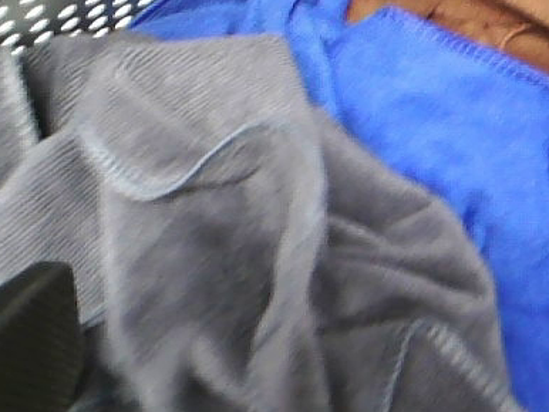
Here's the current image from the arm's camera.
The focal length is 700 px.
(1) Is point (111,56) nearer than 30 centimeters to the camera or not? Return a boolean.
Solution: true
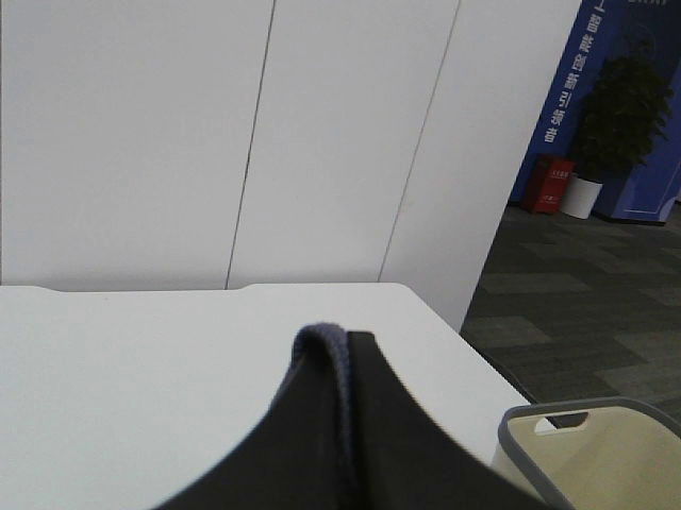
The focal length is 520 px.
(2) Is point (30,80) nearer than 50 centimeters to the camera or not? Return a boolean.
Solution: false
